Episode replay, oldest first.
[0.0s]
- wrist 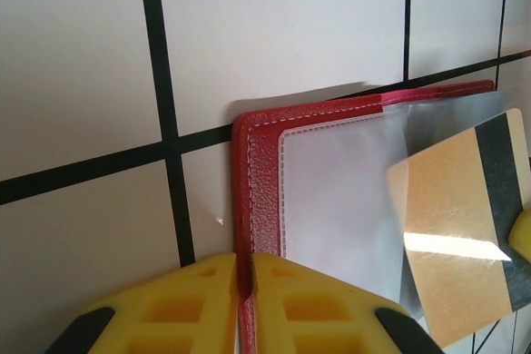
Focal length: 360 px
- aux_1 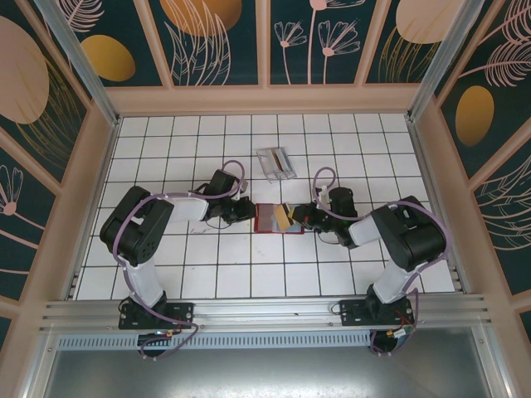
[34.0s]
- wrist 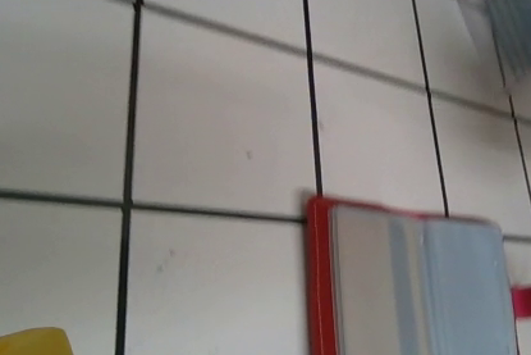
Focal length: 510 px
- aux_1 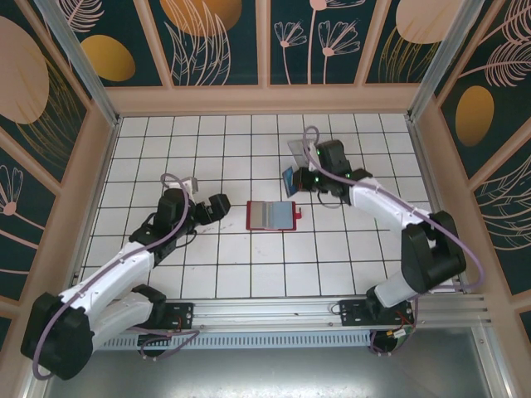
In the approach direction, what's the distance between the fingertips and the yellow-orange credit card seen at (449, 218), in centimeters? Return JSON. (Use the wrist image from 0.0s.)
{"estimate_cm": 3.7}
